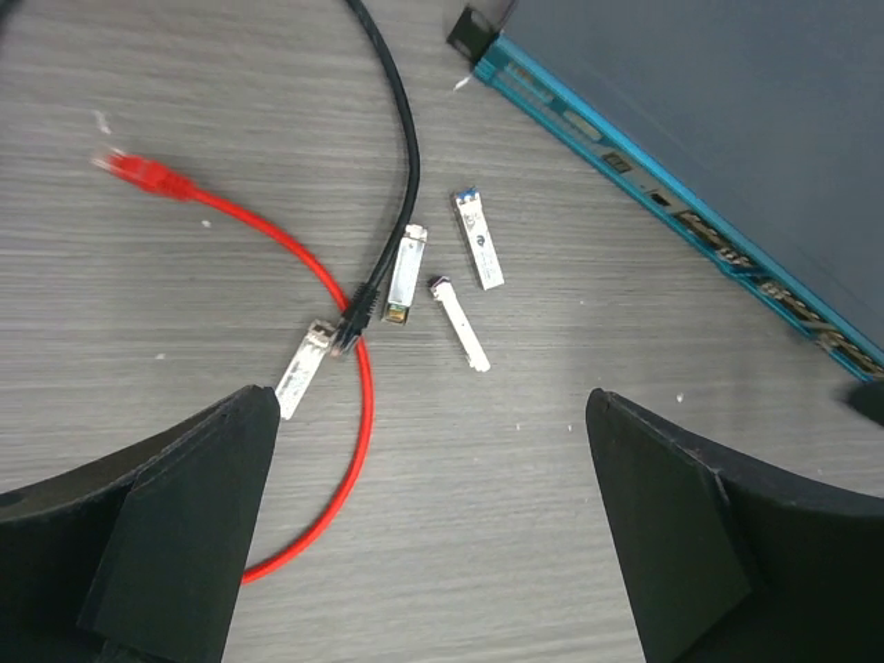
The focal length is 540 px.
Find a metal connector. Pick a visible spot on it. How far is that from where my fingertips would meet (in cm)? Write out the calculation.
Where the fingertips would meet: pixel (431, 401), depth ~ 14.9 cm
Metal connector: pixel (444, 290), depth ~ 29.7 cm
Ahead = object depth - fingertip depth = 29.7 - 14.9 = 14.8 cm
Right of the fingertips ~ 0.4 cm
Down from the fingertips ~ -4.2 cm
Straight-line distance = sqrt(ahead**2 + right**2 + down**2) = sqrt(14.8**2 + 0.4**2 + (-4.2)**2) = 15.4 cm
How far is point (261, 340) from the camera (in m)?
0.29
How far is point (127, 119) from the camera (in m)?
0.27
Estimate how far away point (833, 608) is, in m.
0.06
